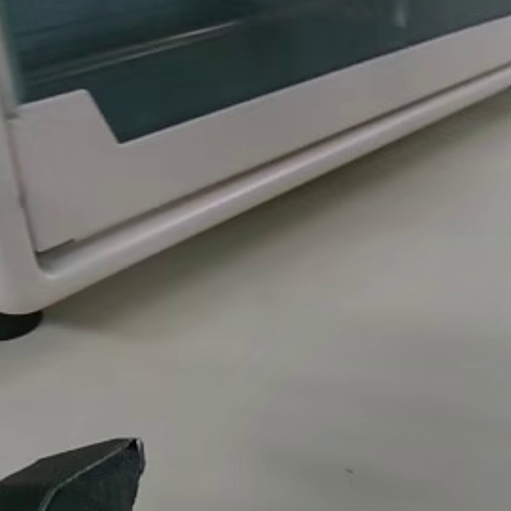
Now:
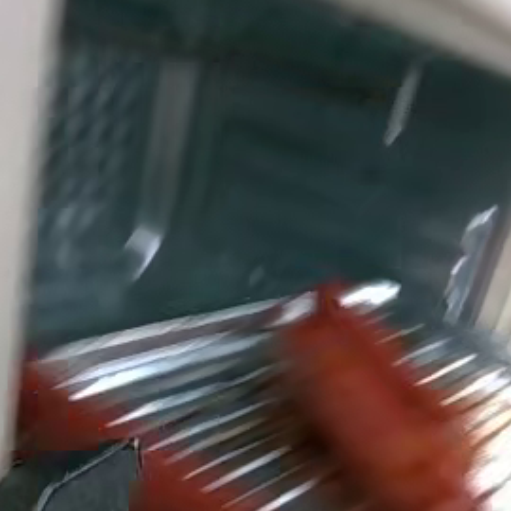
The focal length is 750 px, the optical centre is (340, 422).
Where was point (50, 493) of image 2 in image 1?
on the gripper
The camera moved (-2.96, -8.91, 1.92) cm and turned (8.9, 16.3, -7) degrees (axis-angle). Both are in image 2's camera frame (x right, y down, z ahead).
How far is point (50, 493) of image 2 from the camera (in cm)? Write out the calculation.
Match in image 1: it moves with the camera, so can't triangulate
Estimated depth: about 7.7 cm
